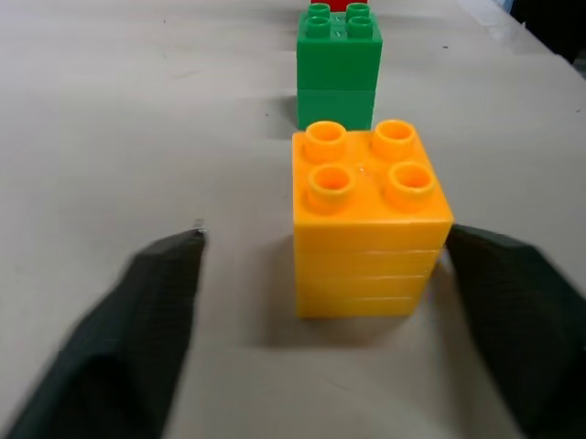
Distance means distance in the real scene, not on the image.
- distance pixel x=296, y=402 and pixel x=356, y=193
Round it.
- 0.05 m
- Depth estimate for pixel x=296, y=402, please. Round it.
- 0.08 m
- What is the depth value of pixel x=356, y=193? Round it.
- 0.08 m
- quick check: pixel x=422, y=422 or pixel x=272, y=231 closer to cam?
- pixel x=422, y=422
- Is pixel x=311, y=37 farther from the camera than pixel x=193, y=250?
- yes
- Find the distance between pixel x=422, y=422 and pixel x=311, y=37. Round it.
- 0.13 m
